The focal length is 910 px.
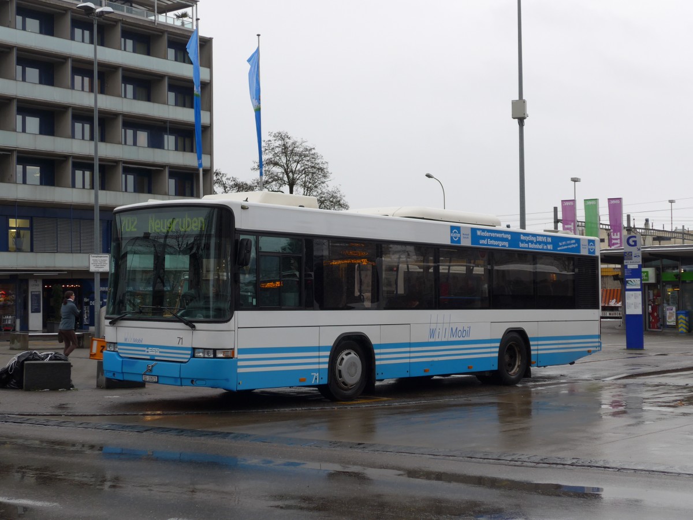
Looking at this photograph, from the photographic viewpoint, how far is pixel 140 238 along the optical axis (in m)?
13.7

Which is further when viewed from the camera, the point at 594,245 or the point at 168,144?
the point at 168,144

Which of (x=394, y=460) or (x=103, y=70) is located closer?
(x=394, y=460)

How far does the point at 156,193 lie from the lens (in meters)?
60.9

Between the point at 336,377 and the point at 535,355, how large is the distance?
18.6 feet

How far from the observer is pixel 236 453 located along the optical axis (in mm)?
9539

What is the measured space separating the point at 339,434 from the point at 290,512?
4384mm

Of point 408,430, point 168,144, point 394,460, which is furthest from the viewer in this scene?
point 168,144

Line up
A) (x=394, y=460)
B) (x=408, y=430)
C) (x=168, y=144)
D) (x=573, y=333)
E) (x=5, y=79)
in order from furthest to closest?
(x=168, y=144) → (x=5, y=79) → (x=573, y=333) → (x=408, y=430) → (x=394, y=460)

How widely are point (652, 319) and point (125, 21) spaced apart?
37.2 metres

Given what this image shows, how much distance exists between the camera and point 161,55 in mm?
60938

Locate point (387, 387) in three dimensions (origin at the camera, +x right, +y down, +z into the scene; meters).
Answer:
(0.80, 2.48, 17.78)

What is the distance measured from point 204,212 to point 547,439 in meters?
5.68

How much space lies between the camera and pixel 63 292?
5475cm

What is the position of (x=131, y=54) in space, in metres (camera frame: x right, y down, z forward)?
(-13.75, -13.12, 58.38)

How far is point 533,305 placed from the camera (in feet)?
60.4

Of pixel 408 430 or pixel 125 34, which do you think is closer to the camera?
pixel 408 430

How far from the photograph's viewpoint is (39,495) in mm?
7172

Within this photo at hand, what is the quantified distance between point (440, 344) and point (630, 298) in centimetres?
1364

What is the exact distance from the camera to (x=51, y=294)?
55.2m

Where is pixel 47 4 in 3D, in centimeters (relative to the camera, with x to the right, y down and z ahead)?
(-1777, -1516, 5431)

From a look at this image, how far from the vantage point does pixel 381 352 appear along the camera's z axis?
15164 mm

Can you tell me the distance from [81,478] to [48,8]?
52073 millimetres
